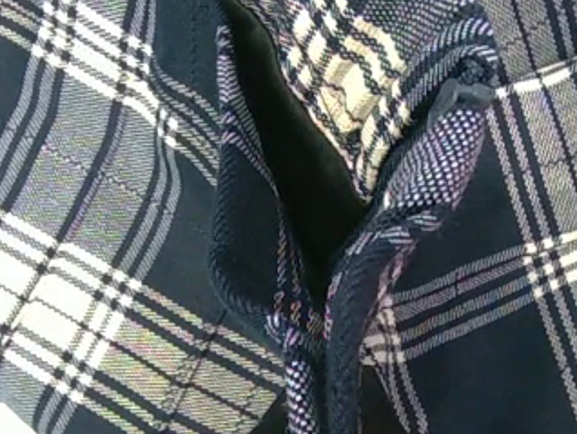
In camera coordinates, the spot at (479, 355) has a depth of 20.3 cm.
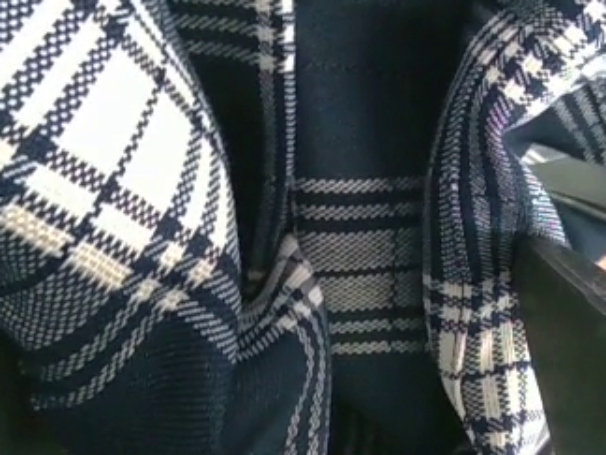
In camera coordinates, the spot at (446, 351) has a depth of 14.0 cm.
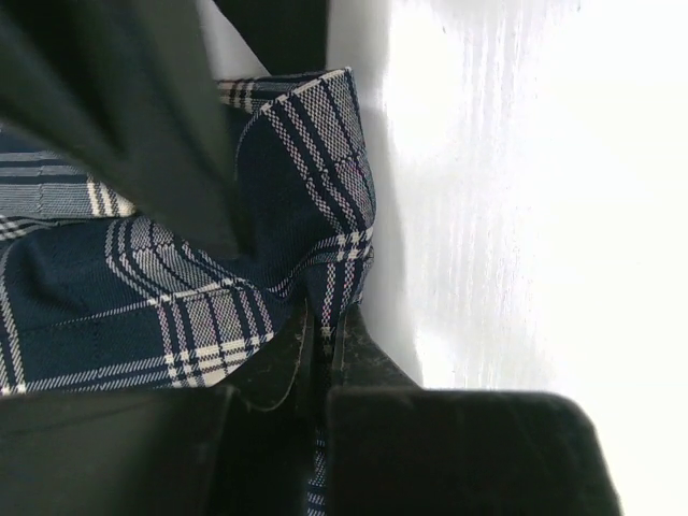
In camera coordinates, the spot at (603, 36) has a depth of 14.8 cm.
